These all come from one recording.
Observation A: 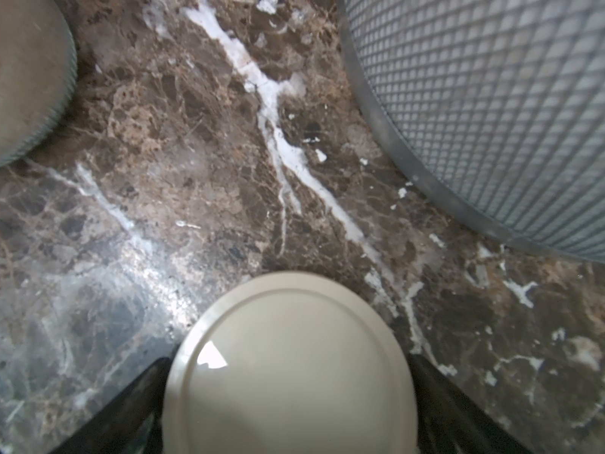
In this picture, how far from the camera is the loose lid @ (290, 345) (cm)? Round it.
9
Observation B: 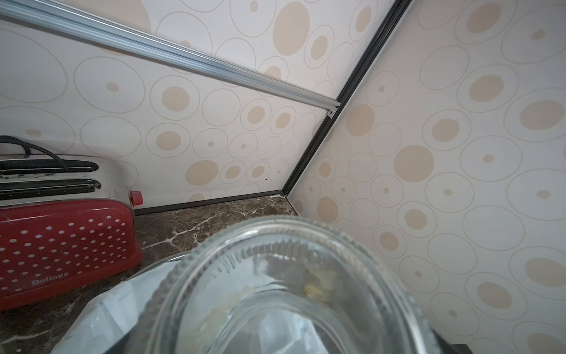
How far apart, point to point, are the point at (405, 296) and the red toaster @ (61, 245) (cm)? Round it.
50
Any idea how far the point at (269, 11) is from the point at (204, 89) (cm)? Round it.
22
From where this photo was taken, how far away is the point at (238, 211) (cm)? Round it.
73
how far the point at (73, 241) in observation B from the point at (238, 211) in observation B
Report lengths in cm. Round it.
44
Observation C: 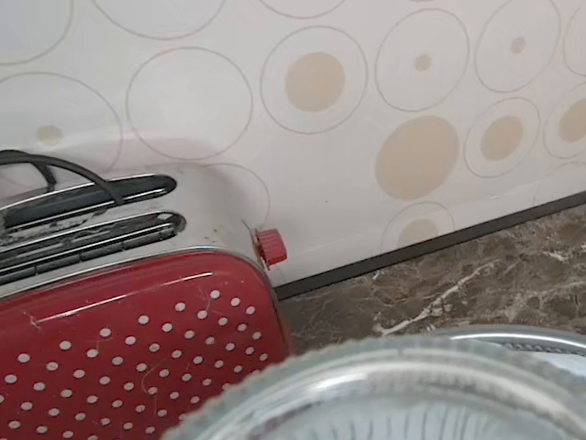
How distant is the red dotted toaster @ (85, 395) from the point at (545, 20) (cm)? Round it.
53
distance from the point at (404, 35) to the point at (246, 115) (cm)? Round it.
17
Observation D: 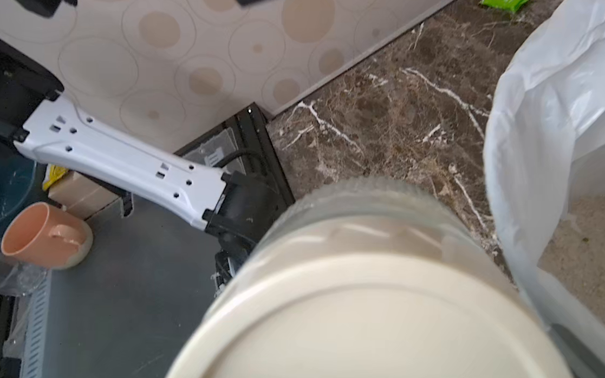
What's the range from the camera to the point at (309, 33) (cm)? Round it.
70
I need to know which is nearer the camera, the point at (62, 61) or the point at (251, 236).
point at (251, 236)
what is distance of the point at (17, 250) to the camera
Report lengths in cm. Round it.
70
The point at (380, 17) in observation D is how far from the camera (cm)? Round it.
72
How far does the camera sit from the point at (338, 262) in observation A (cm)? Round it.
11
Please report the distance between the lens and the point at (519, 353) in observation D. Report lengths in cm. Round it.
6
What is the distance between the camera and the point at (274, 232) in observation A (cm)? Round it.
11
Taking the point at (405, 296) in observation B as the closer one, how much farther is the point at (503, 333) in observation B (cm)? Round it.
40
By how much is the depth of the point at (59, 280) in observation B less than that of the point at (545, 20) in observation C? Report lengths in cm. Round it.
18
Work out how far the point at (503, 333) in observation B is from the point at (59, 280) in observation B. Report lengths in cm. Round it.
97
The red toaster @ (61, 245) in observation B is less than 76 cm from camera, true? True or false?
true
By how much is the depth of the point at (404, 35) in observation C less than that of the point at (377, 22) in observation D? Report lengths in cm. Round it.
20
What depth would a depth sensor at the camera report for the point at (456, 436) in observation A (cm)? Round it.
7
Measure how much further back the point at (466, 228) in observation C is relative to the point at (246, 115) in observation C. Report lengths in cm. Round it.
14
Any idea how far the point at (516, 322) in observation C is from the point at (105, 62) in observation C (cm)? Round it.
45
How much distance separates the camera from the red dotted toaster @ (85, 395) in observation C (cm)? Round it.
42
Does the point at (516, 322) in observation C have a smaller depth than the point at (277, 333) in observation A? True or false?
false
